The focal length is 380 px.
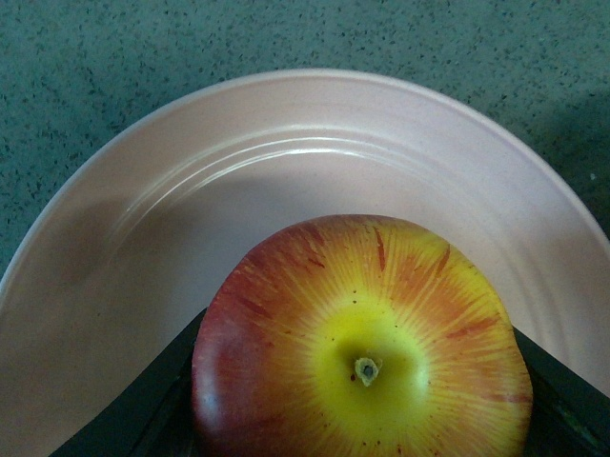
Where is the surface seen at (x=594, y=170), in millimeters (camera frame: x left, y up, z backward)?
(-130, 28, -169)

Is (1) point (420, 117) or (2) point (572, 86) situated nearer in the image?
(1) point (420, 117)

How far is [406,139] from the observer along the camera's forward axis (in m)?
0.145

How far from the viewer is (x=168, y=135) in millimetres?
130

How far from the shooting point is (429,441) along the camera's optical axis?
0.209 feet

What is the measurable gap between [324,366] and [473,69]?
16.8cm

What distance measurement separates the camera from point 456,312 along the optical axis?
0.230 ft

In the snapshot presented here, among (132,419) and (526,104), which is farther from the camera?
(526,104)

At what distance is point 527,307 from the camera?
138mm

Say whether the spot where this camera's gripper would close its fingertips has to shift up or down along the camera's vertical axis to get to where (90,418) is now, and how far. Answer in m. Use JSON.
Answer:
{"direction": "down", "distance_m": 0.036}

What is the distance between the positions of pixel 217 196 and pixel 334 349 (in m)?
0.091

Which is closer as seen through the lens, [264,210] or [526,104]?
[264,210]

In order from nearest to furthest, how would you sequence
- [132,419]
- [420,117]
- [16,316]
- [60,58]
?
[132,419] < [16,316] < [420,117] < [60,58]

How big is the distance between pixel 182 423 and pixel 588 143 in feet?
0.655

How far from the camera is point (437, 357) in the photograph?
6.8cm

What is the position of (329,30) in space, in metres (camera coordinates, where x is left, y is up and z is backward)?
(-0.012, 0.096, -0.178)

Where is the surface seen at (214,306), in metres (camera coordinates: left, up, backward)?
(0.017, -0.014, -0.073)

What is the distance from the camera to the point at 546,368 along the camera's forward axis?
0.239 ft

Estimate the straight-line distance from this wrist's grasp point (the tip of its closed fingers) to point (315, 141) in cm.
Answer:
7.3

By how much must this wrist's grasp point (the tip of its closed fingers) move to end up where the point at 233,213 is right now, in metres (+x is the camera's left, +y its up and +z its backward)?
(0.036, 0.029, -0.042)

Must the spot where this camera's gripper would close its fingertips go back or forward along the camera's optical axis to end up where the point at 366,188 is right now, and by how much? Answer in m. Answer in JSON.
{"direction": "forward", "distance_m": 0.047}

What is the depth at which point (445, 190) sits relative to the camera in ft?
0.481

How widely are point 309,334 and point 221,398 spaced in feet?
0.060

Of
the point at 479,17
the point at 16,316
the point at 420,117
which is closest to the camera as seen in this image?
the point at 16,316

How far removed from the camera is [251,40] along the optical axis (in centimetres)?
17.3

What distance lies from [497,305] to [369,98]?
9.4 cm

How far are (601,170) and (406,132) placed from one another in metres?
0.099
